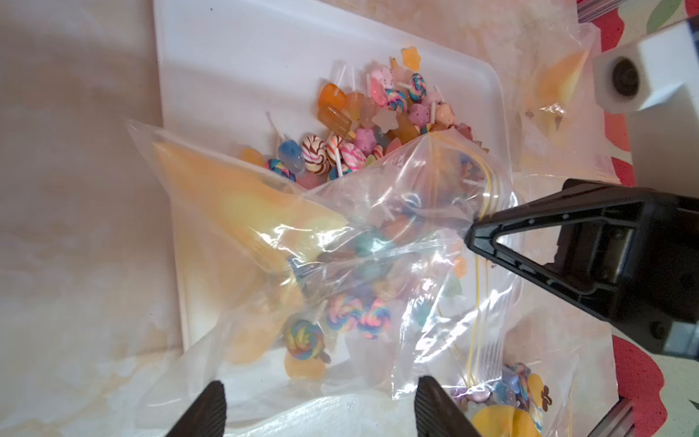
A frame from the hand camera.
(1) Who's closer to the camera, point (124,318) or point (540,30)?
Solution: Point (124,318)
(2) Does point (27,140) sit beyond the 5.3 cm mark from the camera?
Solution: Yes
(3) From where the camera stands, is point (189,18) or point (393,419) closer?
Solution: Point (189,18)
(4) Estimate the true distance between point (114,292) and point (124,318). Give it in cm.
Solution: 1.4 cm
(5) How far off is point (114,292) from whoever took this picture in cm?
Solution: 14.5 cm
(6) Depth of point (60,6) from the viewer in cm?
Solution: 14.1 cm
